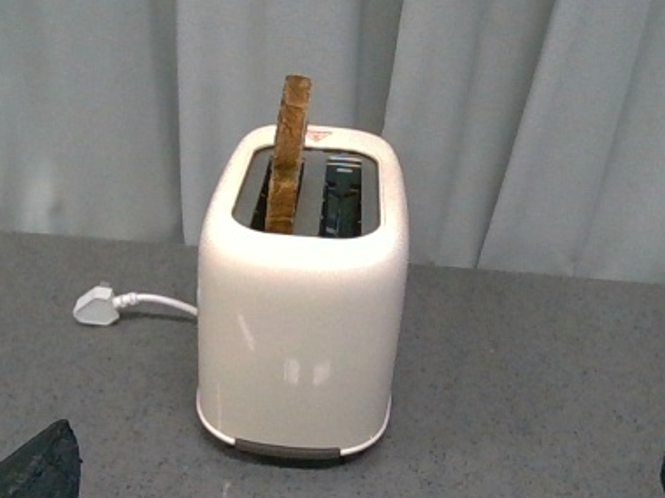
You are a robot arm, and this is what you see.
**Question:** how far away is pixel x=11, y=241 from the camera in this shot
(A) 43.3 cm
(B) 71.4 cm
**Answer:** B

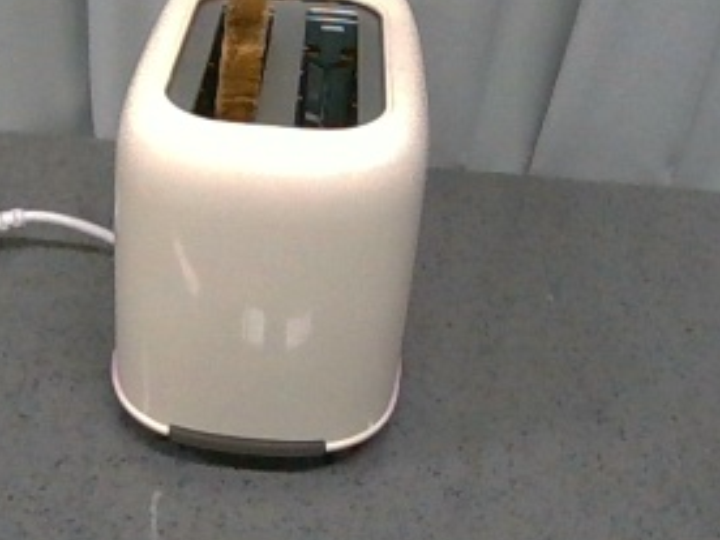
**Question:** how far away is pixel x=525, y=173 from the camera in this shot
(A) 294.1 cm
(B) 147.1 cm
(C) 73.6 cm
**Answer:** C

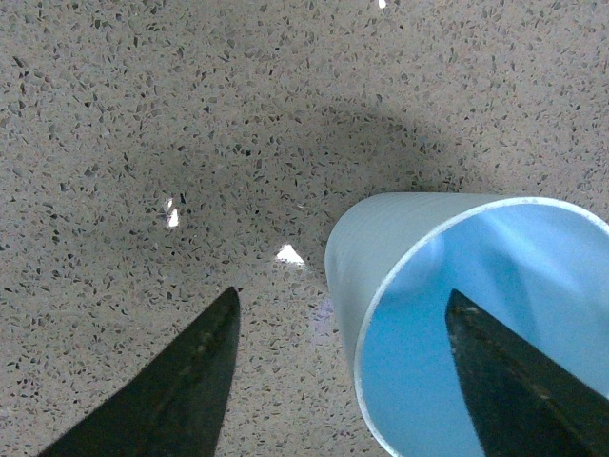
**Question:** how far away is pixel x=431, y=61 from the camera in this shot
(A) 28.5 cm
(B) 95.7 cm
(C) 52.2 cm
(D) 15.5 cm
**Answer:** D

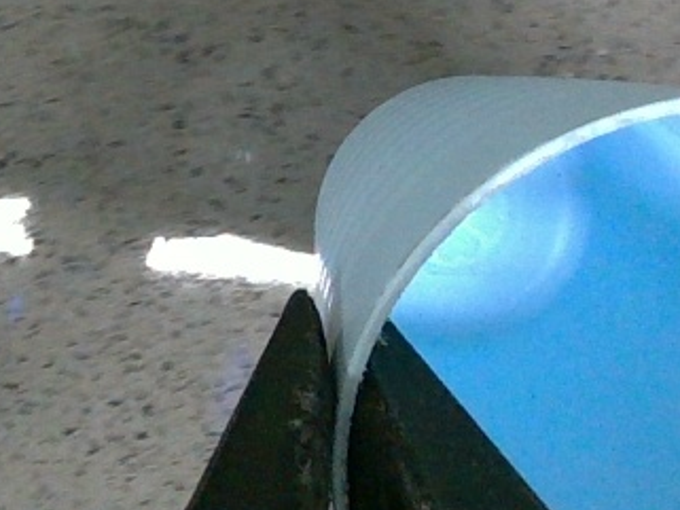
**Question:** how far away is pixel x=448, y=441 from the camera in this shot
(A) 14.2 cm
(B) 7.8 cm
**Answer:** B

